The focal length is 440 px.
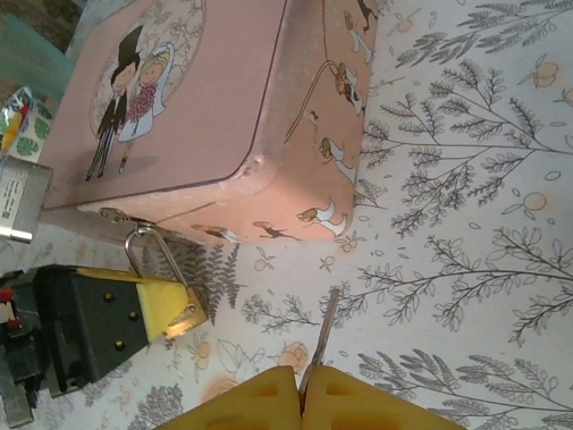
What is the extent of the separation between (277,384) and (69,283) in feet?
0.62

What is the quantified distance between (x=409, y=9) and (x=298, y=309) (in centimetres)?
20.3

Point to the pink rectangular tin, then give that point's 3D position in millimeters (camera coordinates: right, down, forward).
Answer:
(213, 76), at (-38, -72, 233)

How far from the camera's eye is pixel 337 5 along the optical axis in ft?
0.82

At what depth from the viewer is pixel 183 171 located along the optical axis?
0.22m

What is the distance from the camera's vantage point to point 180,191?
215 millimetres

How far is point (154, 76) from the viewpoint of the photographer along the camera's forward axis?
27.7 cm

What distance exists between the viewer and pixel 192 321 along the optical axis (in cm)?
28.7

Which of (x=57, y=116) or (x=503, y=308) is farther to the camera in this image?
(x=57, y=116)

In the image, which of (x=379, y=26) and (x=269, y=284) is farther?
(x=379, y=26)

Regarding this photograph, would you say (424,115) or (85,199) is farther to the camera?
(85,199)

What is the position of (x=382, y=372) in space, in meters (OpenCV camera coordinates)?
(0.046, 0.076, 0.210)

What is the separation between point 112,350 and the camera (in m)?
0.24

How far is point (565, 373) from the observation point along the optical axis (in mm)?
166

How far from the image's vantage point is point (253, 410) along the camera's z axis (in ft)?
0.24

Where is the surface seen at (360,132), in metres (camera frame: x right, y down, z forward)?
(0.045, -0.050, 0.268)

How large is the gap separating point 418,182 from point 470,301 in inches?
2.75

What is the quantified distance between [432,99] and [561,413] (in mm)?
167
